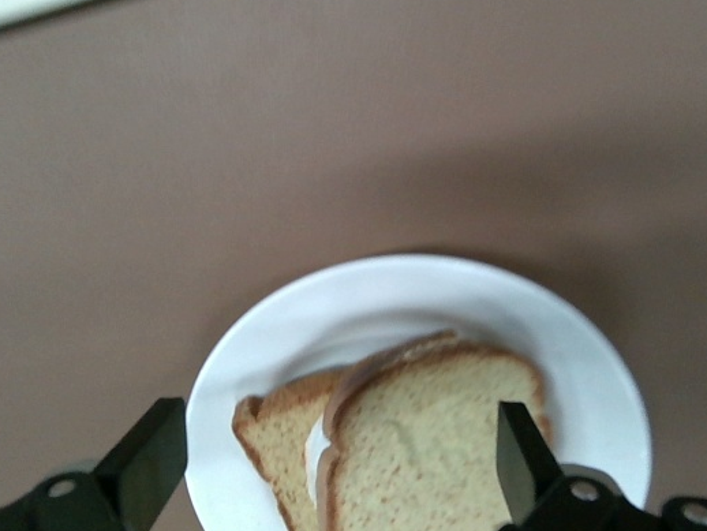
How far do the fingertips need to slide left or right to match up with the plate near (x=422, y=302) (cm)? 3 cm right
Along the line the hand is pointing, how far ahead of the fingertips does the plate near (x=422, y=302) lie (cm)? 8 cm
